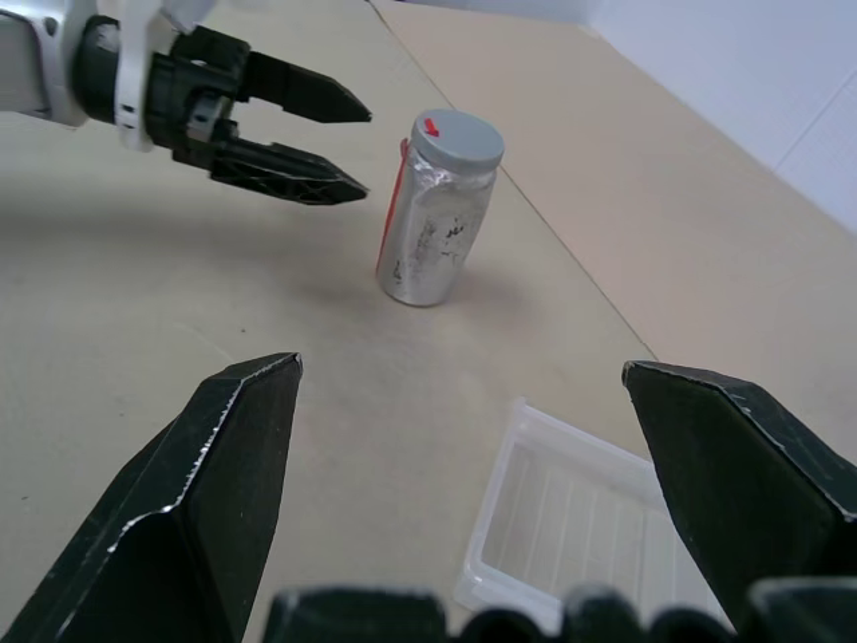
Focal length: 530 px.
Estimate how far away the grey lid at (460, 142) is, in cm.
27.1
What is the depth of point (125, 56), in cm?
23.2
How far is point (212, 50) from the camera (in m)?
0.256
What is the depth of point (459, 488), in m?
0.261
